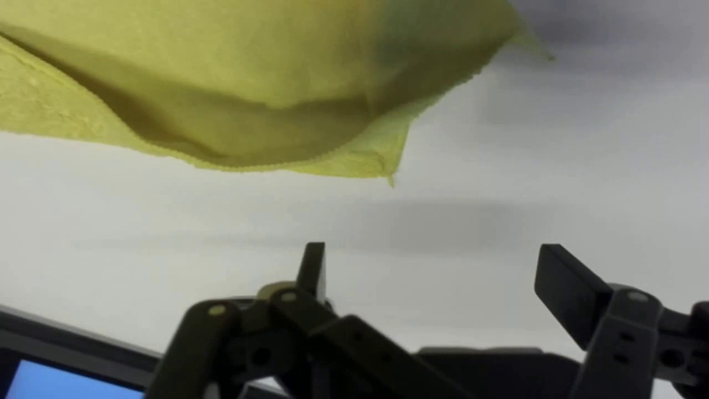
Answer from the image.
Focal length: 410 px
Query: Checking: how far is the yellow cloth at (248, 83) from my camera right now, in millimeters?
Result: Maybe 204 millimeters.
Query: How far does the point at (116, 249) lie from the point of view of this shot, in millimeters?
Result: Its depth is about 276 millimeters.
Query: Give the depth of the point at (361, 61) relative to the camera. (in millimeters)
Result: Estimated at 194 millimeters.
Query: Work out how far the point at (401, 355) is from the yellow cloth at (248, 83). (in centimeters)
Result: Estimated: 16.3 centimeters.
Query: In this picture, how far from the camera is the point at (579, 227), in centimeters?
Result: 25.7 centimeters from the camera.
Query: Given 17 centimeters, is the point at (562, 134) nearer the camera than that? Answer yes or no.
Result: no
